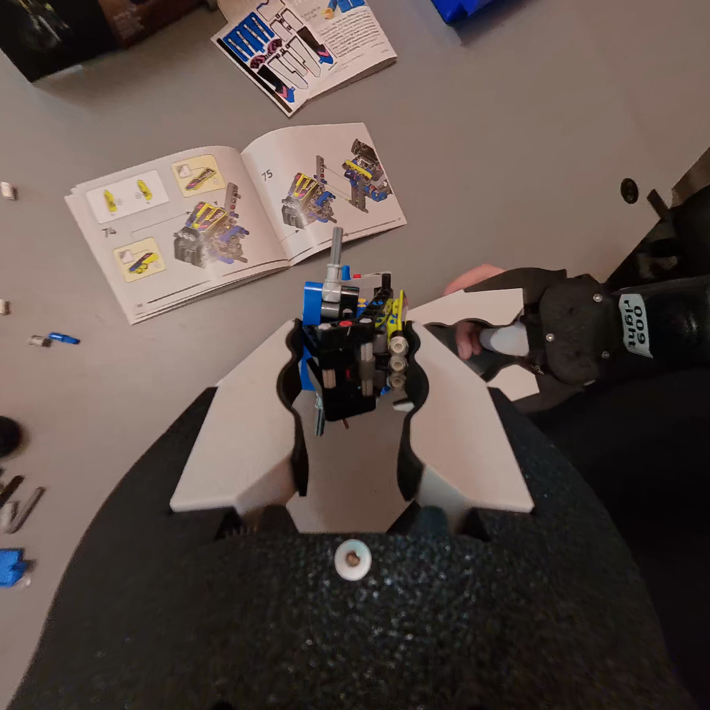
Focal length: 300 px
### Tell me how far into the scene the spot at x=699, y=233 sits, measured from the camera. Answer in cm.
The spot at x=699, y=233 sits about 85.5 cm away.

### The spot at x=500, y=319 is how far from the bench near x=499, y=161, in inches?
About 9.8 in, straight-line.

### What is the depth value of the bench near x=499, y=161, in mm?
Depth: 342 mm.

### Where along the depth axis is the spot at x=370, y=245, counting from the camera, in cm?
It's about 29.4 cm away.

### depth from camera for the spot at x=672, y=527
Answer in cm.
It's roughly 21.2 cm from the lens.

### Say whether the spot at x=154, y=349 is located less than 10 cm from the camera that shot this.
No.

